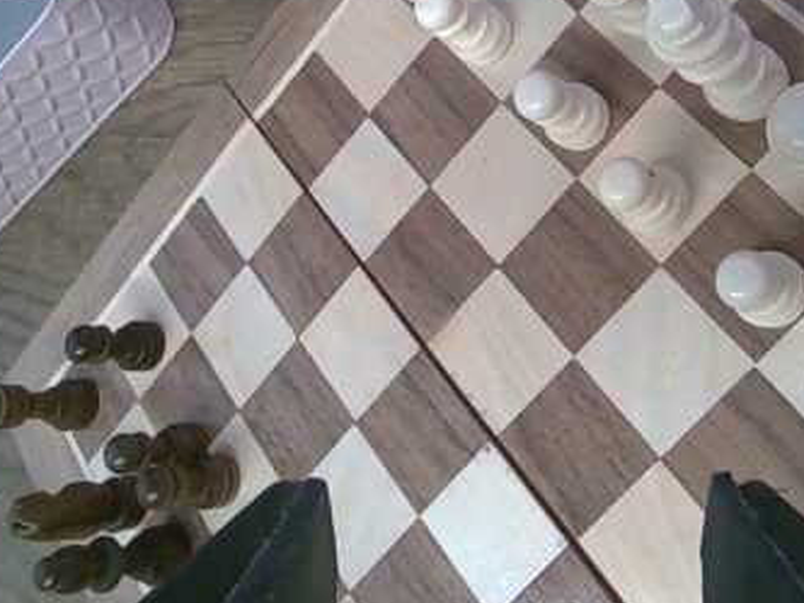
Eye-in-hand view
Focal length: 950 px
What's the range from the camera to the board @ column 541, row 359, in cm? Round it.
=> 23 cm
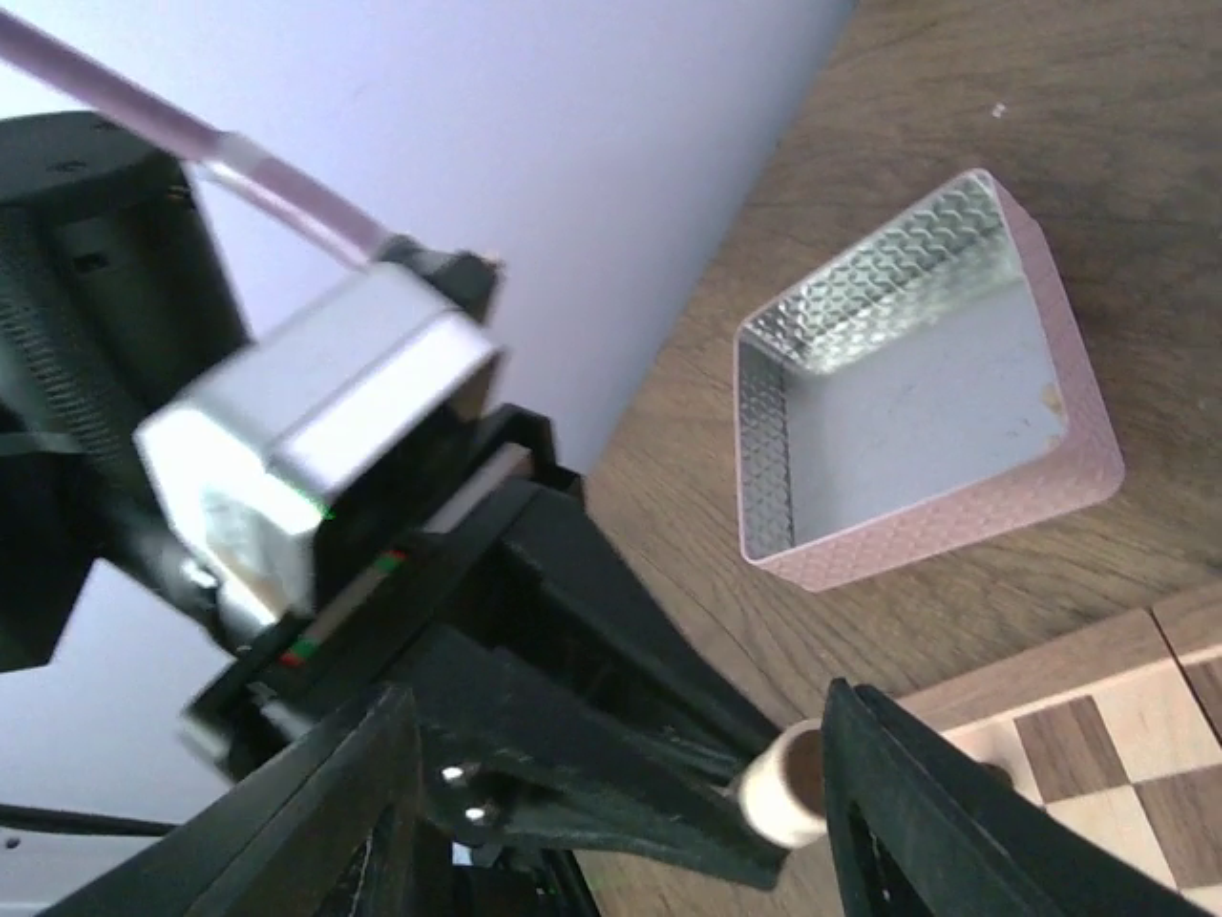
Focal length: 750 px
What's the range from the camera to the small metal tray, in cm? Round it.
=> 40 cm
